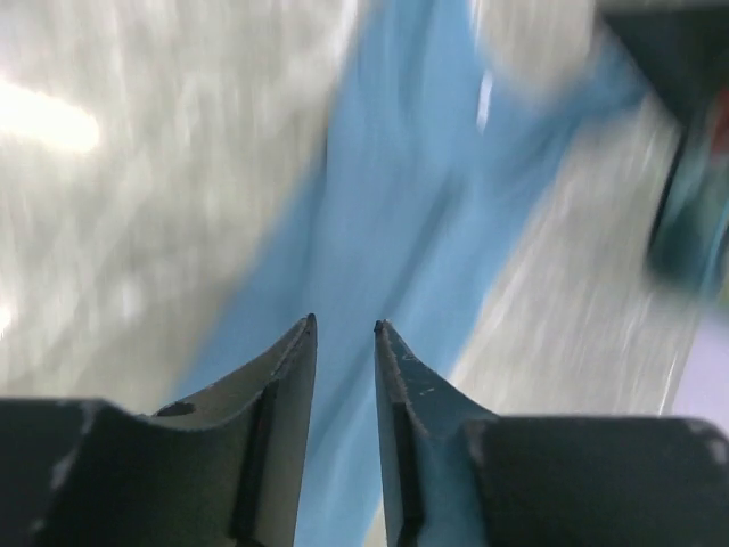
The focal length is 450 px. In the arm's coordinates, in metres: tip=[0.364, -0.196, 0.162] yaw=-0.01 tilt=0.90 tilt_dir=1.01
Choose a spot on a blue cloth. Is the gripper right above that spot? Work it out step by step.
Blue cloth: at (399, 205)
Where the gripper would land: (221, 273)
Error right in the picture ≈ 0.130 m
Error up in the picture ≈ 0.042 m
Picture right, in the arm's axes = (cos(yaw), sin(yaw)) = (cos(-0.01), sin(-0.01)) = (1.000, -0.010)
Picture up, in the arm's axes = (-sin(yaw), cos(yaw)) = (0.010, 1.000)
Move = error right × picture right + error up × picture up = 0.130 × (1.000, -0.010) + 0.042 × (0.010, 1.000) = (0.130, 0.041) m
Target = tip + move = (0.364, -0.196) + (0.130, 0.041) = (0.494, -0.155) m
Length of the move = √(0.130² + 0.041²) = 0.136 m
Lined up (within 0.02 m)? 0.136 ≥ 0.02, so no
